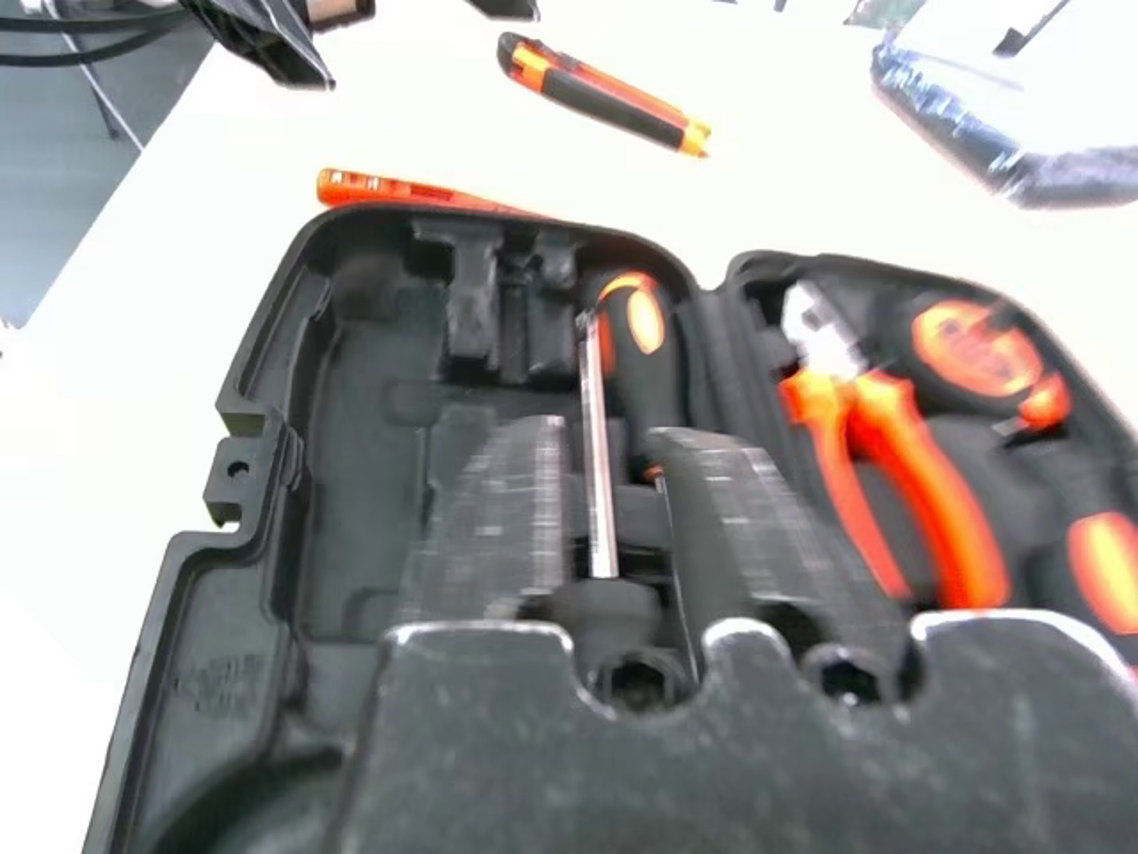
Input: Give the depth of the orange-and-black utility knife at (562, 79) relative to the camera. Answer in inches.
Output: 15.3
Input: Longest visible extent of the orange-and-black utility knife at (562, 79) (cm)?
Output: 13.4
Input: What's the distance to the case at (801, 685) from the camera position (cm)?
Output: 5.4
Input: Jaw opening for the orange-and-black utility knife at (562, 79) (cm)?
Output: 2.5
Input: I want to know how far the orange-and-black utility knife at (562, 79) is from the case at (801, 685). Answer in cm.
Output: 39.6
